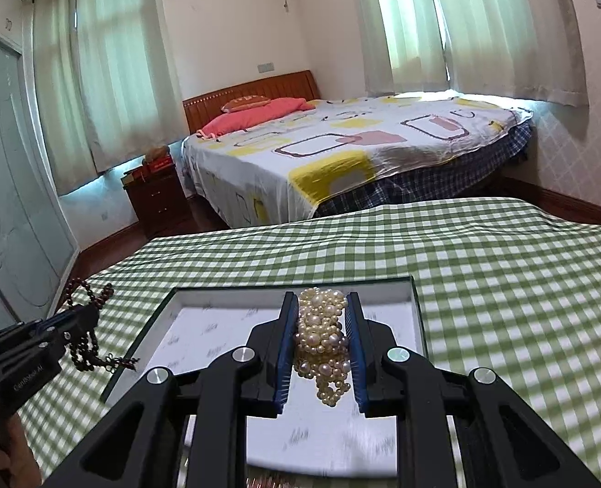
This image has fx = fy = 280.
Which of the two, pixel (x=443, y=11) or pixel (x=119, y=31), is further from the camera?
Pixel (x=119, y=31)
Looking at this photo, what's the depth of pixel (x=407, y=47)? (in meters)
Approx. 1.45 m
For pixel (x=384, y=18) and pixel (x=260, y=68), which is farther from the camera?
Pixel (x=260, y=68)
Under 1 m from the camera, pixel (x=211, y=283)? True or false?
True
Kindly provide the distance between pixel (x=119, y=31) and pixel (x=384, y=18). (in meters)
Approx. 2.20 m
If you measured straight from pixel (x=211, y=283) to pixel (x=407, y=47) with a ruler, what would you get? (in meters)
Approx. 1.90 m
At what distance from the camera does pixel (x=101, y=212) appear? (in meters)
Approx. 2.12 m
